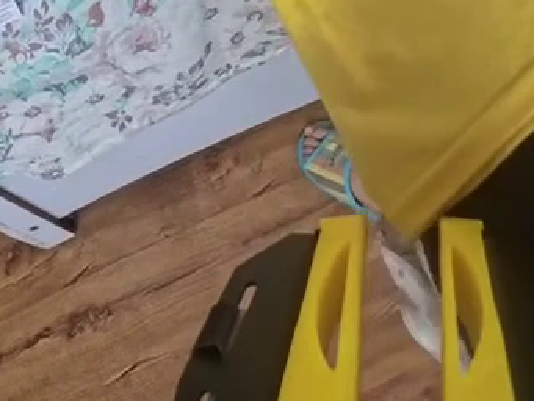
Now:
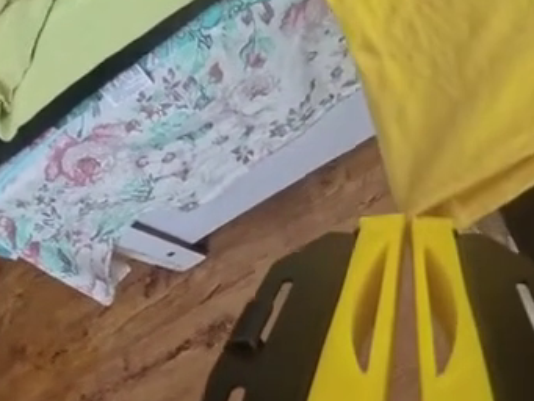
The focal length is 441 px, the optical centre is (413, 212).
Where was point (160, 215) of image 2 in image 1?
[21, 180]
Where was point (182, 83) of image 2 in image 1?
[55, 21]
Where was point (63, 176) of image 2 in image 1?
out of view
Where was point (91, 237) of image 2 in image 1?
out of view
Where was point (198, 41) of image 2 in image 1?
out of view
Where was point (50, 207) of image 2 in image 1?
out of view
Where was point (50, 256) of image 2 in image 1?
out of view
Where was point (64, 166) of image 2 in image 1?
out of view
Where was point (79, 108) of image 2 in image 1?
out of view
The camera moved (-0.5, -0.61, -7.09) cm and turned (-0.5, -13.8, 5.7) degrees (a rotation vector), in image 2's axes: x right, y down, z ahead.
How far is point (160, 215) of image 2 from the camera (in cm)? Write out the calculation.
In image 1: (21, 180)
Lens distortion: too large to triangulate
Depth by eye ≈ 72.6 cm
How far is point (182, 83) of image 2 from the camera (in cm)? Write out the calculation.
In image 1: (55, 21)
Lens distortion: too large to triangulate
Depth by eye ≈ 46.4 cm
